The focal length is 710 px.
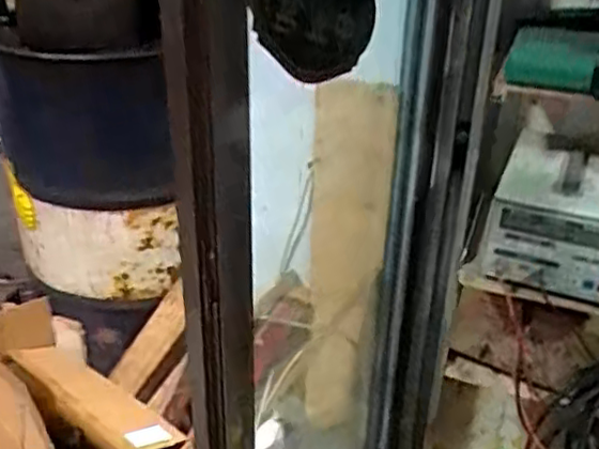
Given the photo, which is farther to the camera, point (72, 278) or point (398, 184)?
point (72, 278)

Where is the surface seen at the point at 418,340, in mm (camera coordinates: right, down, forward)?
(261, 254, 1569)

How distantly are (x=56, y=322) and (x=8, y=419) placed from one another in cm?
35.8

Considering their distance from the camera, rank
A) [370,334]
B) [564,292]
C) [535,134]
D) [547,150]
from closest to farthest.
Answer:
1. [564,292]
2. [547,150]
3. [535,134]
4. [370,334]

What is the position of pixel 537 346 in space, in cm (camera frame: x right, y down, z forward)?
(41.1, 21.2, 124.7)

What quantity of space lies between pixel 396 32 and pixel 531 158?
319mm

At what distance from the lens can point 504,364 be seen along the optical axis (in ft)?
4.25

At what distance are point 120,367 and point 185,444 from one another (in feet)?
1.36

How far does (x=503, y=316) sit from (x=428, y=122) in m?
0.37

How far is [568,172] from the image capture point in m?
1.14

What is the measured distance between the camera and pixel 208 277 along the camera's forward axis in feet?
2.36

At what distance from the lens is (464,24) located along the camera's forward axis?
1257mm

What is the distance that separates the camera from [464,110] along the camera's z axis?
1323mm

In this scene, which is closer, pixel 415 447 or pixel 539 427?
pixel 539 427

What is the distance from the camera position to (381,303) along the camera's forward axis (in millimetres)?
1505

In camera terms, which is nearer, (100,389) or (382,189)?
(100,389)

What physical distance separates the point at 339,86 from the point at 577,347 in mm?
605

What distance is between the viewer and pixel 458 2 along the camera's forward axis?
4.074ft

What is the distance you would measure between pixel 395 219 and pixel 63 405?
760mm

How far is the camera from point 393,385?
161.9 centimetres

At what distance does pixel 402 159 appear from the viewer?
4.414 feet

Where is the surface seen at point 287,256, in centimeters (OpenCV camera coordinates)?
(-2.8, 7.0, 158.7)

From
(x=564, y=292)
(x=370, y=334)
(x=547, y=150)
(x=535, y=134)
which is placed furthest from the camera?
(x=370, y=334)
